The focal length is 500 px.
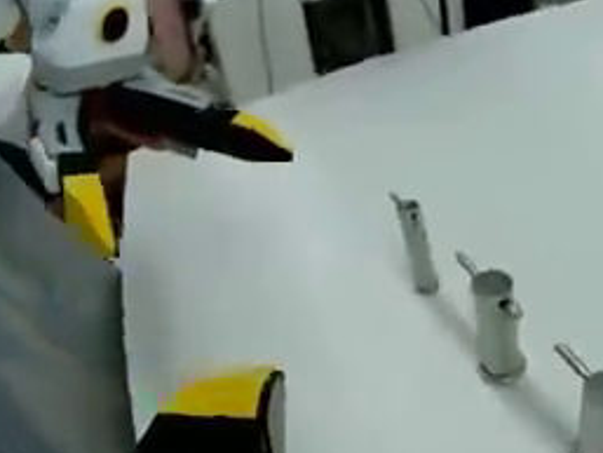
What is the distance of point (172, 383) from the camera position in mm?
305

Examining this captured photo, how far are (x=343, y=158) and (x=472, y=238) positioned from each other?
0.183m

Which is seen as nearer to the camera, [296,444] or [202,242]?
[296,444]

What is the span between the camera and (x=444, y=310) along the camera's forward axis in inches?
11.25

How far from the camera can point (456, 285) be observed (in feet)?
0.981

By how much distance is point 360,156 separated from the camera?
0.472 meters

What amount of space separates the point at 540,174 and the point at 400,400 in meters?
0.224

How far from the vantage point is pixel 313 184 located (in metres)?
0.452

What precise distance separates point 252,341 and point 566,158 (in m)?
0.287

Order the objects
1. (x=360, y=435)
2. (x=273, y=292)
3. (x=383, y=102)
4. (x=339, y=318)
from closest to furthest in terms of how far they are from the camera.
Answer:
1. (x=360, y=435)
2. (x=339, y=318)
3. (x=273, y=292)
4. (x=383, y=102)

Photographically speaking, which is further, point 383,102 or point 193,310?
point 383,102

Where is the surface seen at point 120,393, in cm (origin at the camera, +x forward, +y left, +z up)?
(35.5, 14.6, -12.7)

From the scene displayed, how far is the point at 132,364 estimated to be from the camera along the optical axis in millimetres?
329

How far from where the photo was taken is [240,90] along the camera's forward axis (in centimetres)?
221.7

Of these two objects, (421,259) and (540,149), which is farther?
(540,149)

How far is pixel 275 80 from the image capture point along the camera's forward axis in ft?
7.112

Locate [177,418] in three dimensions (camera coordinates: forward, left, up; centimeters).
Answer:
(9.8, 2.8, -3.9)

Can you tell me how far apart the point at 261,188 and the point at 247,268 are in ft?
0.373

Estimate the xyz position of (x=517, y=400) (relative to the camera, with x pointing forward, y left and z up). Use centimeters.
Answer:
(22.1, -10.0, -8.9)

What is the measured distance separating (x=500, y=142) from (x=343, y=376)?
0.878ft

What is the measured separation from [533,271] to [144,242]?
0.338 m

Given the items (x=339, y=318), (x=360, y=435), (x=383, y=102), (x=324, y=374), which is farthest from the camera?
(x=383, y=102)

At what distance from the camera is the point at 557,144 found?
389 mm
